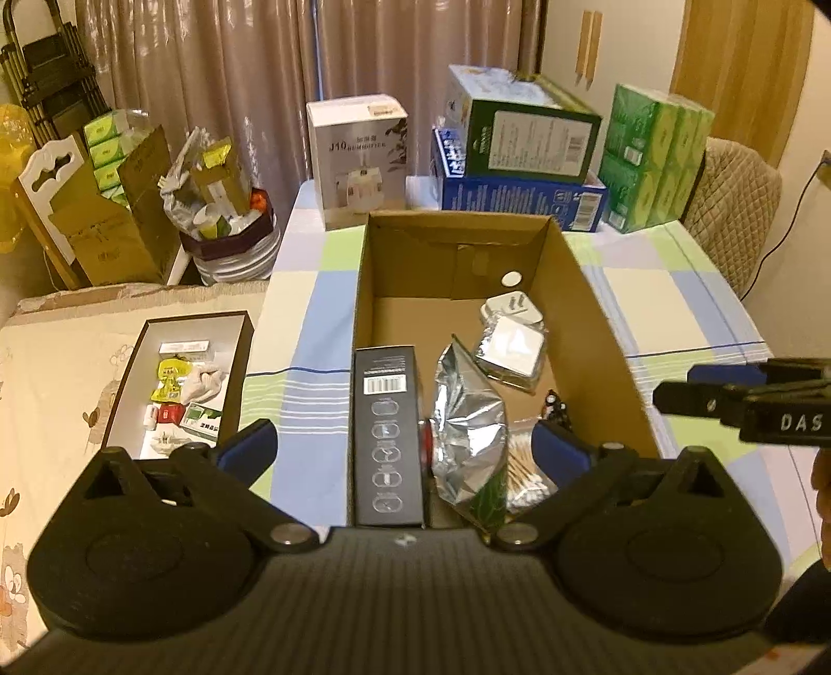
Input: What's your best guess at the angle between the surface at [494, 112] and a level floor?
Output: 90 degrees.
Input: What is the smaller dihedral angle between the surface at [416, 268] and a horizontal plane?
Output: 90 degrees.
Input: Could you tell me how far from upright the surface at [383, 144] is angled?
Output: 1 degree.
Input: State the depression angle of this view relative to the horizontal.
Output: 50 degrees.
